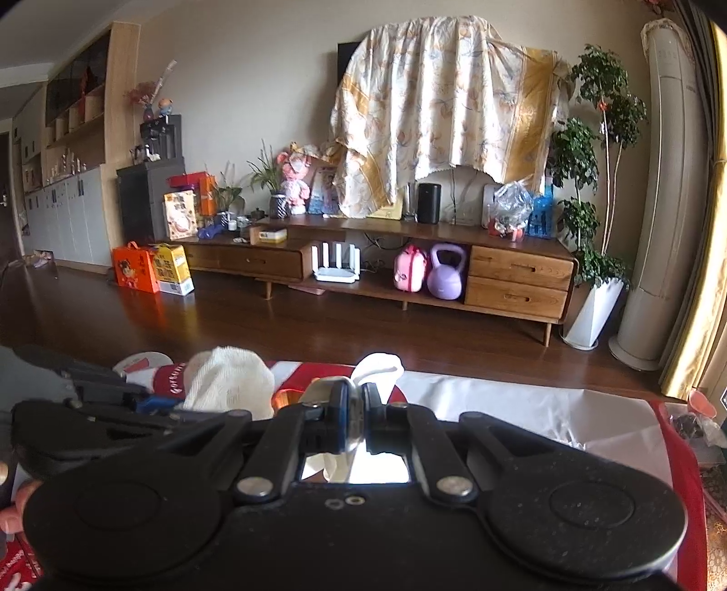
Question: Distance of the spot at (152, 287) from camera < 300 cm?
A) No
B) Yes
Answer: B)

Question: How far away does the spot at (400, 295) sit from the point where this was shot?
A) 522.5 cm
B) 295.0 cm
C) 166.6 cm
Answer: C)

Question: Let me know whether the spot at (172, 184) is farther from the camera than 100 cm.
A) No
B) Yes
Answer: B)

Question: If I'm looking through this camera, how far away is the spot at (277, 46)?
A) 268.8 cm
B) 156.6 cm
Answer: B)

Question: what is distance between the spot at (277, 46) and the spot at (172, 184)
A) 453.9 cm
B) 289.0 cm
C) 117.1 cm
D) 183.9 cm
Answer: C)

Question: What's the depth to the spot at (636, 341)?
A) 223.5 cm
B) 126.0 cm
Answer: B)

